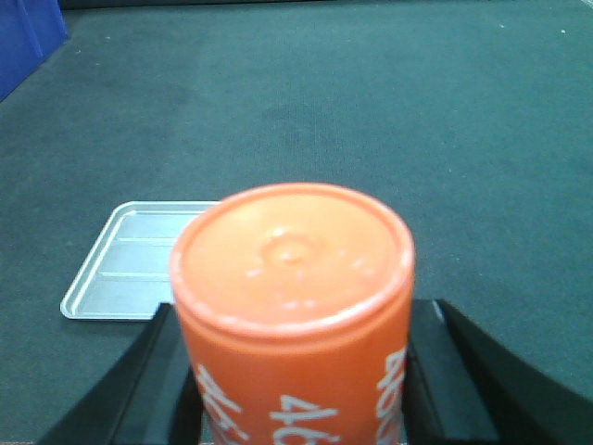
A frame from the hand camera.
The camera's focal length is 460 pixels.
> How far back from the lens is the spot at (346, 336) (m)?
0.070
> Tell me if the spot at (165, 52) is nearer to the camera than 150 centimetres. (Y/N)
Y
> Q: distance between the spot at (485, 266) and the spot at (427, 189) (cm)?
11.4
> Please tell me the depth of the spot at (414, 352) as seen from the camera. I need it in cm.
9.0
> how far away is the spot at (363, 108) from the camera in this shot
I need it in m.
0.628
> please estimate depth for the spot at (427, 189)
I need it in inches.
19.3
